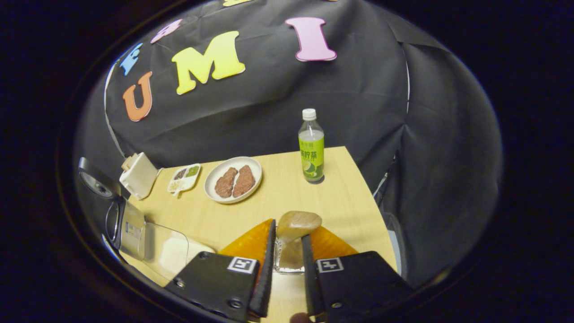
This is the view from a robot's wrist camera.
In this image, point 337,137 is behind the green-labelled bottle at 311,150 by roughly 0.31 meters.
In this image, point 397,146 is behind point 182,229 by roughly 0.30 meters.
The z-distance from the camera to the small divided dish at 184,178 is 0.50 meters.
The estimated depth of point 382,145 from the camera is 0.63 meters.
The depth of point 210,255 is 0.06 meters.
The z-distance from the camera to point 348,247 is 0.08 meters.
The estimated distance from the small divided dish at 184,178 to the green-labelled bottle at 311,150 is 0.53 meters.
